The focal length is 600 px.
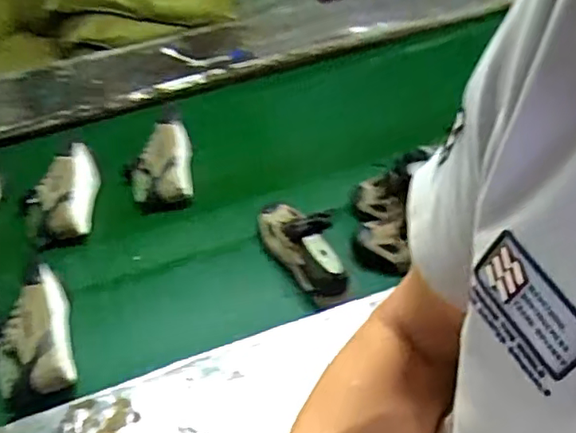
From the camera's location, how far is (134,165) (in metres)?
1.33

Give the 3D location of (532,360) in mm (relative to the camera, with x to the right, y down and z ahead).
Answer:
(107, 63, 270)

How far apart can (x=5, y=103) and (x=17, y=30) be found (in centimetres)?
76.7

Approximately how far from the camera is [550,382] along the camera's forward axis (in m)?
0.26

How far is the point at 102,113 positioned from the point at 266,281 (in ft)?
2.04

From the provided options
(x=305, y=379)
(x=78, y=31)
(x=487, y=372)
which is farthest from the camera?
(x=78, y=31)

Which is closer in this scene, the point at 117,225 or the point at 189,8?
the point at 117,225

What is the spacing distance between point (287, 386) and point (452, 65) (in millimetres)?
1093

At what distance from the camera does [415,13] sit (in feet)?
5.36

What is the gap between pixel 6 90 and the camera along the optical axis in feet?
4.75

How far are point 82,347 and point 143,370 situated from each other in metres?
0.11

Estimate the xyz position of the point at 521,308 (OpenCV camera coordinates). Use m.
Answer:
(0.102, 0.040, 0.271)

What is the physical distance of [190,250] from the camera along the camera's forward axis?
1183mm

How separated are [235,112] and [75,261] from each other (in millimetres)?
585

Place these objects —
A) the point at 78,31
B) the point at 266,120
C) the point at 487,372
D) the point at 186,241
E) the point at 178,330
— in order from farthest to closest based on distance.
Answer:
1. the point at 78,31
2. the point at 266,120
3. the point at 186,241
4. the point at 178,330
5. the point at 487,372

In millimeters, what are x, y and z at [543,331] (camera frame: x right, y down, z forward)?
(109, 49, 263)

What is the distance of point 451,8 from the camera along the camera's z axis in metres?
1.66

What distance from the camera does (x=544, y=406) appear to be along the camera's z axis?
0.879ft

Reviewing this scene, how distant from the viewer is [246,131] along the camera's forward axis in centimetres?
153.5

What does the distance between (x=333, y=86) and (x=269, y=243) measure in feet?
1.98

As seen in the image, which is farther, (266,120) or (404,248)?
(266,120)

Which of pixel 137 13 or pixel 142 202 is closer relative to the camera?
pixel 142 202

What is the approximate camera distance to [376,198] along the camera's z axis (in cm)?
117.0
